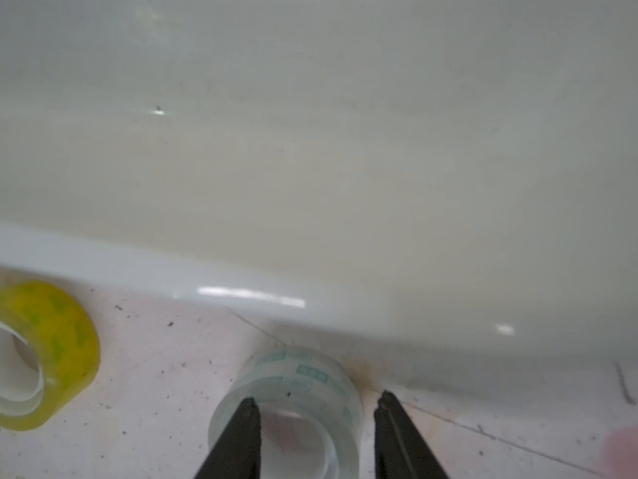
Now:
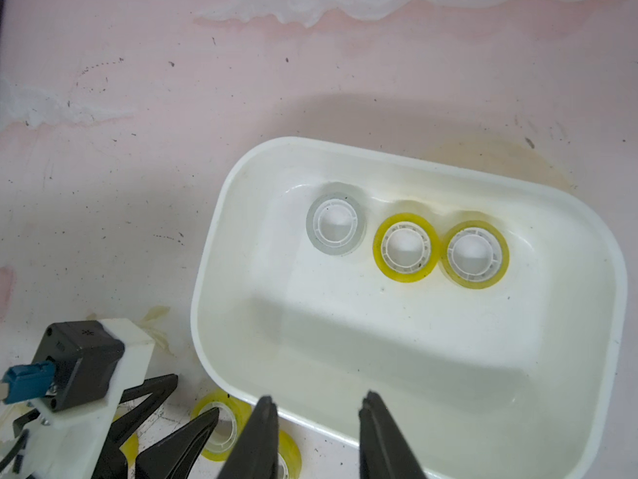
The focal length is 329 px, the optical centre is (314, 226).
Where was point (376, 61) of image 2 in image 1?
out of view
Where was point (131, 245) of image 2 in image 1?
out of view
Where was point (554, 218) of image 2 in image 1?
out of view
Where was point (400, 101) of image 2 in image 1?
out of view
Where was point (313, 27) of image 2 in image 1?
out of view
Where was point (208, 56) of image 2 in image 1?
out of view
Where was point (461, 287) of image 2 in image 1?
out of view
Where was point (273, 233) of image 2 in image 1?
out of view
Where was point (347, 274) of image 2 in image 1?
out of view
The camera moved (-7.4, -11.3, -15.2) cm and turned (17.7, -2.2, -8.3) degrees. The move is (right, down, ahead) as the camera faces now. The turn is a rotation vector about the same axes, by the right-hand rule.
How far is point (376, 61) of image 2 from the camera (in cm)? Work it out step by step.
Match in image 1: out of view, so can't triangulate
Estimated depth ~ 29.1 cm
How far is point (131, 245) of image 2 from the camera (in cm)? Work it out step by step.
Match in image 1: out of view, so can't triangulate
Estimated depth ~ 32.0 cm
